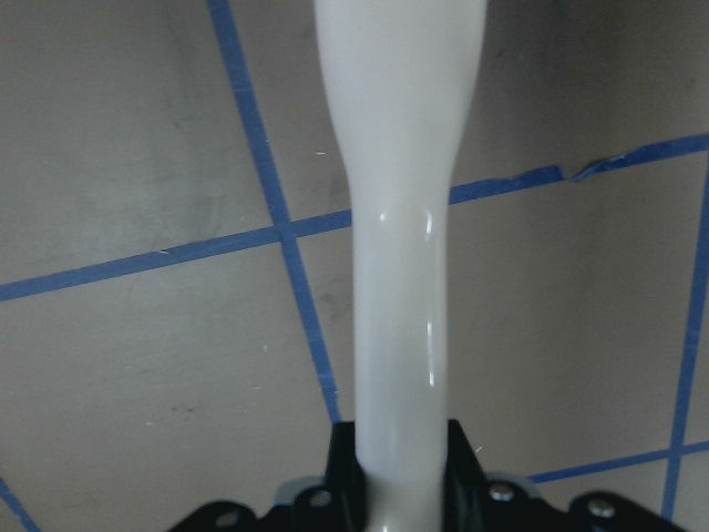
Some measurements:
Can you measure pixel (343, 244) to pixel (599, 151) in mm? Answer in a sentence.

As the crow flies, pixel (343, 244) to pixel (599, 151) is 144 millimeters.

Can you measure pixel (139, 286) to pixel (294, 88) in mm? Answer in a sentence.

As the crow flies, pixel (139, 286) to pixel (294, 88) is 143 millimeters.

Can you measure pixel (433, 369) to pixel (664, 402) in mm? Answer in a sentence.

As the crow flies, pixel (433, 369) to pixel (664, 402) is 312 millimeters.

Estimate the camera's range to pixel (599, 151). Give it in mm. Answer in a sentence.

Measured from the camera, pixel (599, 151) is 270 millimeters away.

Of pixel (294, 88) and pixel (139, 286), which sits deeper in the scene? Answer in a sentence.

Between pixel (294, 88) and pixel (139, 286), the object deeper in the scene is pixel (139, 286).

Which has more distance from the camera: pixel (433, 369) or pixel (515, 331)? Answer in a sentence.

Depth comparison of pixel (515, 331) and pixel (433, 369): the farther is pixel (515, 331).

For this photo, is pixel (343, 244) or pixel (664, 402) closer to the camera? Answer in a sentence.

The nearer to the camera, of pixel (343, 244) and pixel (664, 402), is pixel (343, 244).

